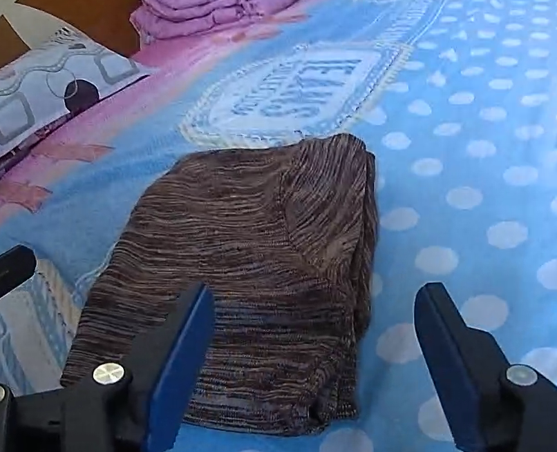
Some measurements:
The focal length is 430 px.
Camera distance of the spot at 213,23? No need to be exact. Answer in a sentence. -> The range from the camera to the spot at 213,23 is 43 in.
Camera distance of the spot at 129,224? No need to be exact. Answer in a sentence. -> The range from the camera to the spot at 129,224 is 14 in.
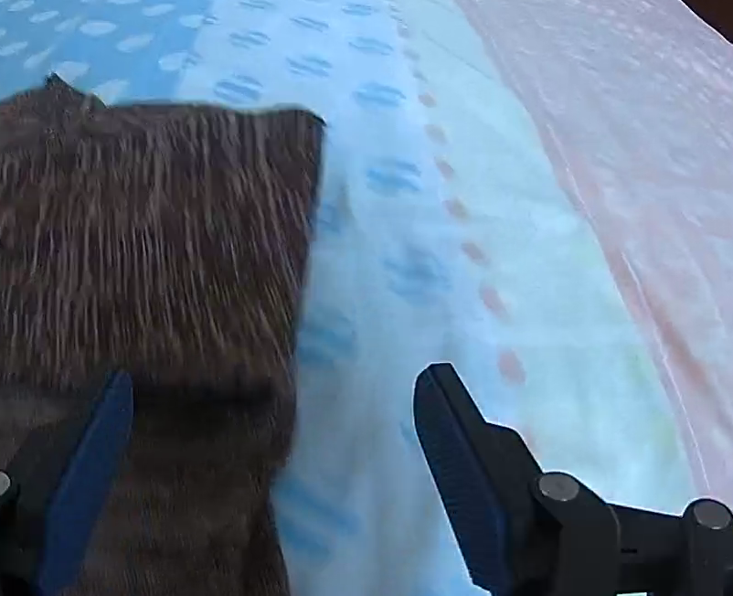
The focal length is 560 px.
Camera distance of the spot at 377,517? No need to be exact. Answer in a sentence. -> The range from the camera to the spot at 377,517 is 7 in.
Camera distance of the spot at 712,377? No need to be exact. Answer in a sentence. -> The range from the camera to the spot at 712,377 is 8 in.
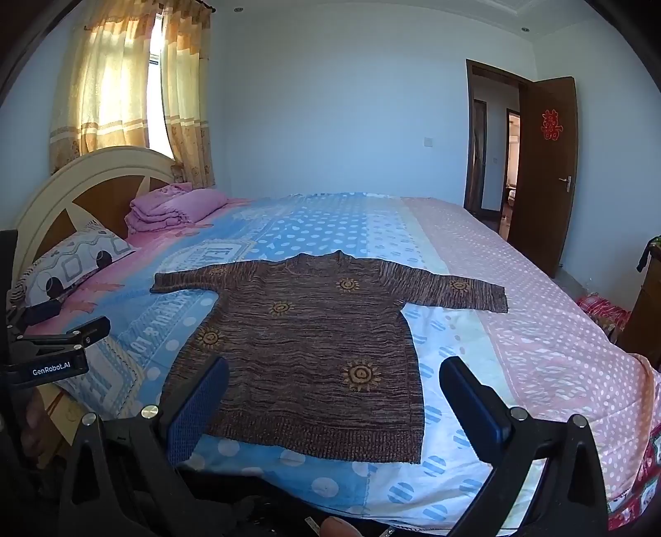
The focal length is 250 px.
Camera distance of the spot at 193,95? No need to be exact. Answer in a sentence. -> The range from the camera to the spot at 193,95 is 54 in.
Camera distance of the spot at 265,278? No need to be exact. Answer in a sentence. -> The range from the camera to the spot at 265,278 is 24 in.
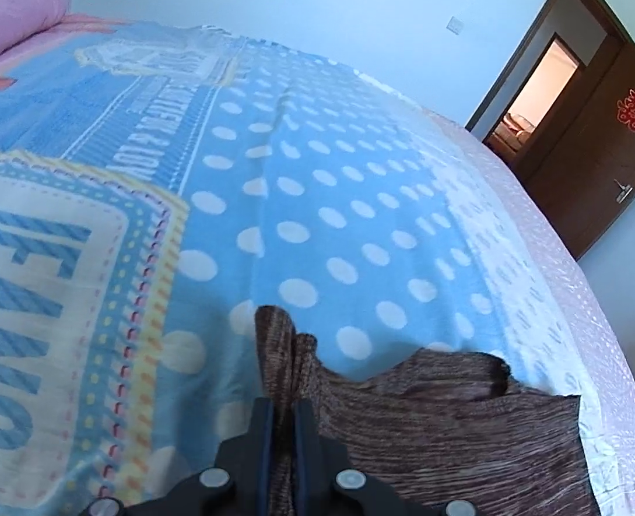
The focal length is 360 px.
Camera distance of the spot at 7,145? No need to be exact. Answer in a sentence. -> The range from the camera to the spot at 7,145 is 10 in.
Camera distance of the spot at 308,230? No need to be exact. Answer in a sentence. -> The range from the camera to the spot at 308,230 is 13 in.
